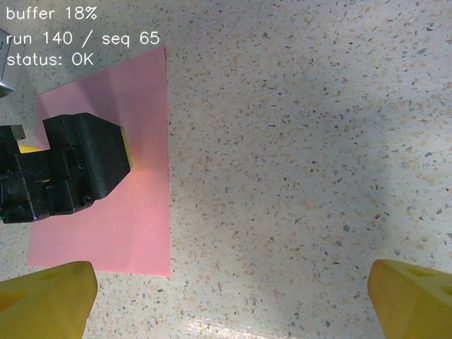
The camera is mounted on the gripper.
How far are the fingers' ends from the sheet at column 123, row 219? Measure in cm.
around 17.8 cm
